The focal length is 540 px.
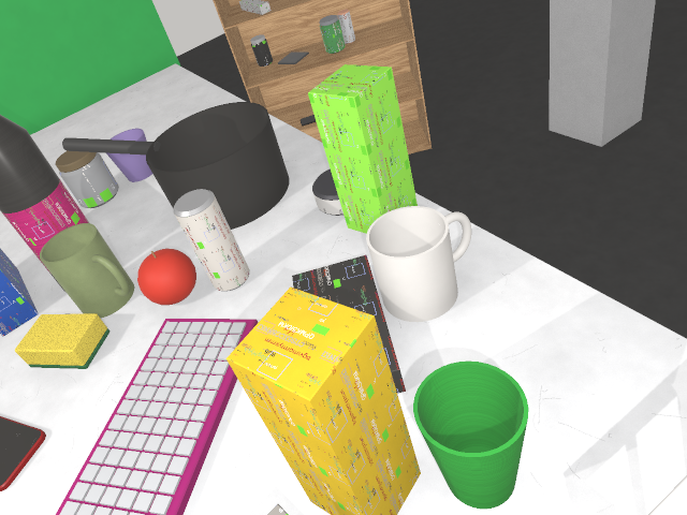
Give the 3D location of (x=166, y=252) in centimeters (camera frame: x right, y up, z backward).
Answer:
(-22.9, 0.6, -68.8)

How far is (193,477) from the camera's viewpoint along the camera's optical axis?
503mm

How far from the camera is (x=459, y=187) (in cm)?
233.4

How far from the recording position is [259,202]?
2.651 ft

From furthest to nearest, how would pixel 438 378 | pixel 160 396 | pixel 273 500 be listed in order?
pixel 160 396
pixel 273 500
pixel 438 378

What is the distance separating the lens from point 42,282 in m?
0.832

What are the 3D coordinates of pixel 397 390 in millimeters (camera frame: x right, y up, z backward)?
(52, -128, -529)

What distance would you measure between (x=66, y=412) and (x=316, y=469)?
0.379m

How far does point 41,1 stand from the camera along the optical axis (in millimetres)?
1265

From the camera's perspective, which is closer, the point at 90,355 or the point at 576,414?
the point at 576,414

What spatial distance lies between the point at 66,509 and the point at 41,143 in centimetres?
108.8

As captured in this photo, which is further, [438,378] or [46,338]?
[46,338]

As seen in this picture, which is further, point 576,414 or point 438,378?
point 576,414

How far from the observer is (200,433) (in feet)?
1.745

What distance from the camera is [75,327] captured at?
0.667 m

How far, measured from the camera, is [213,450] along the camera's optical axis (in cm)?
53.1

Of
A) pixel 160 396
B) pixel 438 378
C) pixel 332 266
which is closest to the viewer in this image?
pixel 438 378

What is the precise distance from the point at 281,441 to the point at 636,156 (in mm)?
2232

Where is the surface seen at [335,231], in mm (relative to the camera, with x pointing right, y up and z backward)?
(-11, 36, -750)

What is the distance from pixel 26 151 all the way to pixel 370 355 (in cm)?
56.7

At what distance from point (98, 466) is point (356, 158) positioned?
43.3 cm

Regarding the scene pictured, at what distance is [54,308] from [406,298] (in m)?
0.533

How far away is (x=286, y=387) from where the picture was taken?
313 mm
